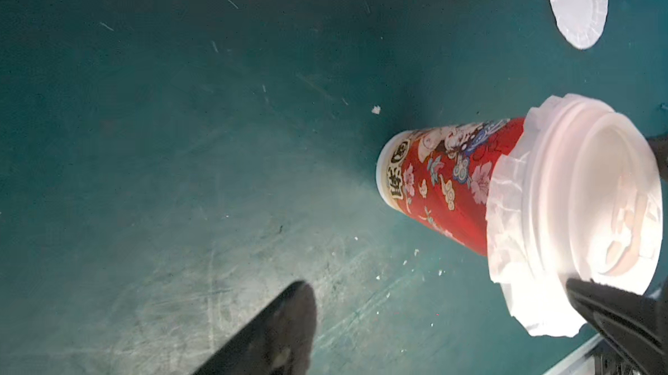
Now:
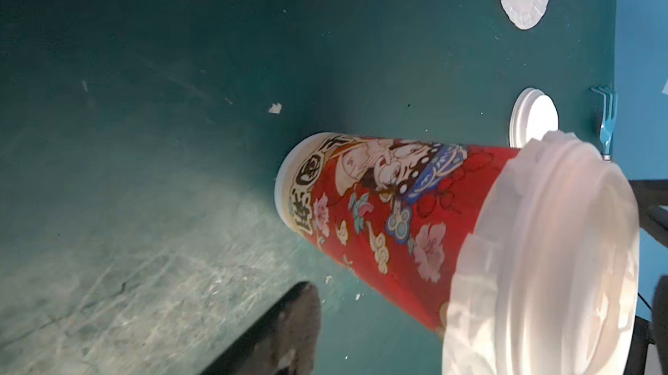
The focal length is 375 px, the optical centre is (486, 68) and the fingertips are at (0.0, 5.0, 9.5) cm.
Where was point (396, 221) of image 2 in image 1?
[459, 168]
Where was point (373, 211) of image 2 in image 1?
[443, 166]
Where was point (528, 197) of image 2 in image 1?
[544, 130]
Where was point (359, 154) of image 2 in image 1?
[434, 134]
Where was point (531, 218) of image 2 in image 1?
[547, 142]
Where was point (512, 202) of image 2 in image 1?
[532, 134]
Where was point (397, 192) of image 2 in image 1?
[460, 150]
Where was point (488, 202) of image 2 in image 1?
[519, 141]
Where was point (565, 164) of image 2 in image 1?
[576, 109]
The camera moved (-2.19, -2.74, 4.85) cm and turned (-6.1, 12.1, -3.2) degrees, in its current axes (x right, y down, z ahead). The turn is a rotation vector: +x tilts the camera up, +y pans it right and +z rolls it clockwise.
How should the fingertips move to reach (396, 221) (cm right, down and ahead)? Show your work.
Same point in image 1: (459, 168)
Lens distortion: small
Corrected for the turn = (459, 168) rotated by (6.1, -12.1, 3.2) degrees = (374, 125)
Shift in y = 125 - 221 = -96 px
Pixels from centre = 125 - 68 = 57 px
Depth = (focal length · move down - pixels from centre · move ahead) / shift = (375 · (-2.74) - 57 · 4.85) / (-96) = (-1027.5 - 276.45) / (-96) = -1303.95 / (-96) = 13.6 cm
Right of the camera ≈ -3.2 cm
Down from the camera ≈ 5.1 cm
From the fingertips = (right, down, depth) - fingertips = (-3.2, 5.1, 13.6) - (0.0, 5.0, 9.5) = (-3.2, 0.1, 4.1) cm
If I closed now, would that point be between the fingertips? no
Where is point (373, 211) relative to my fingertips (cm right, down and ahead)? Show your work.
Same point in image 1: (443, 166)
Lens distortion: small
Corrected for the turn = (443, 166) rotated by (6.1, -12.1, 3.2) degrees = (357, 123)
Shift in y = 123 - 211 = -88 px
Pixels from centre = 123 - 68 = 55 px
Depth = (focal length · move down - pixels from centre · move ahead) / shift = (375 · (-2.74) - 55 · 4.85) / (-88) = (-1027.5 - 266.75) / (-88) = -1294.25 / (-88) = 14.7 cm
Right of the camera ≈ -4.4 cm
Down from the camera ≈ 5.2 cm
From the fingertips = (right, down, depth) - fingertips = (-4.4, 5.2, 14.7) - (0.0, 5.0, 9.5) = (-4.4, 0.2, 5.2) cm
If I closed now, would that point be between the fingertips? no
